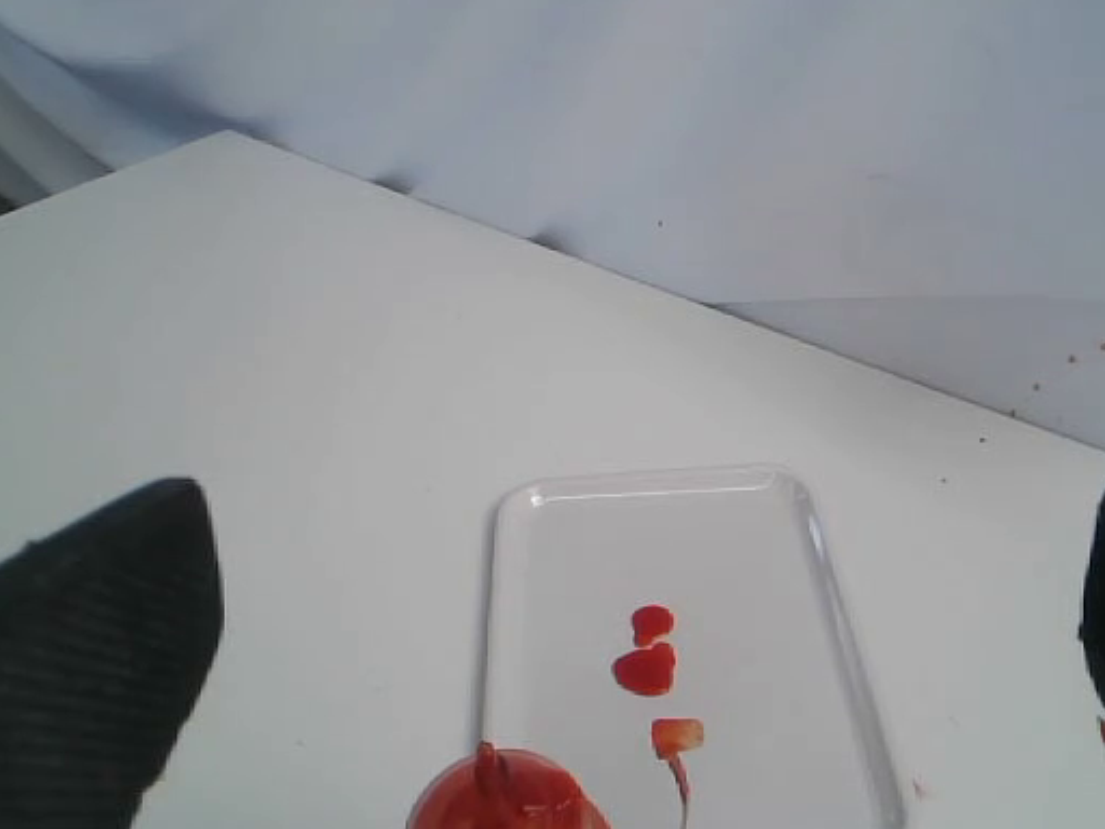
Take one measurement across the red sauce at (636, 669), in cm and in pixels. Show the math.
True size ≈ 3.0 cm
Edges: (614, 669), (672, 669)
Size in the image = 672 - 614 = 58 px
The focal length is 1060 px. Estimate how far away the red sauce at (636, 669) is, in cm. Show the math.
Distance from the camera = focal length * true size / size in the image = 1060 * 3.0 / 58 = 54.8 cm
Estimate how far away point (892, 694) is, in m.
0.544
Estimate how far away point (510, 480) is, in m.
0.679
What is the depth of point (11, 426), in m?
0.733
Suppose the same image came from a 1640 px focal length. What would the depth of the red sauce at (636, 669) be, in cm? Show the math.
Distance from the camera = focal length * true size / size in the image = 1640 * 3.0 / 58 = 84.8 cm
